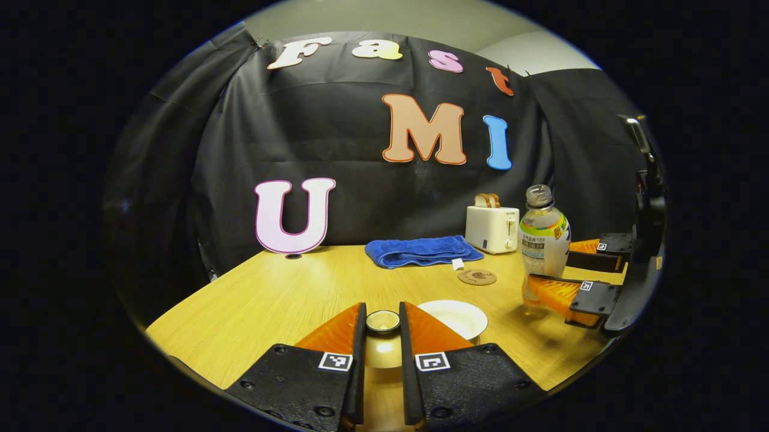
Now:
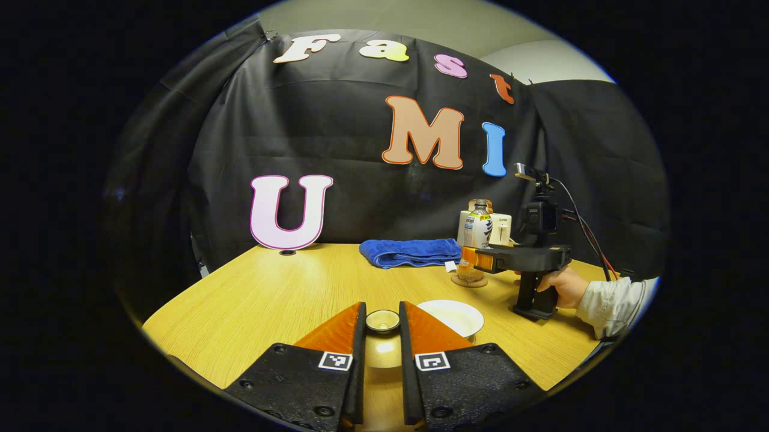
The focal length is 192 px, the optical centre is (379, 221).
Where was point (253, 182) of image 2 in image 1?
[257, 188]
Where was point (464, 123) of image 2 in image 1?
[465, 118]
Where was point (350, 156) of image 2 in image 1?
[351, 157]
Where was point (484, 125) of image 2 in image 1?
[485, 118]
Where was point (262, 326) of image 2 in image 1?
[264, 327]
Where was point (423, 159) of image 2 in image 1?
[425, 156]
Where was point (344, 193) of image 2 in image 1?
[348, 194]
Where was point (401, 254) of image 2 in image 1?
[407, 254]
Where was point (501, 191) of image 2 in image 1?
[507, 184]
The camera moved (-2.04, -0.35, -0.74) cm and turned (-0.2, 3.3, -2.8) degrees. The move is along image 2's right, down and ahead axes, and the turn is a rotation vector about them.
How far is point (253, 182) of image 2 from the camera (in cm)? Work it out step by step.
In image 1: (257, 188)
Lens distortion: too large to triangulate
Estimated depth ≈ 55.7 cm
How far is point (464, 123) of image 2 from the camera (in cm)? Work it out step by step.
In image 1: (465, 118)
Lens distortion: too large to triangulate
Estimated depth ≈ 67.6 cm
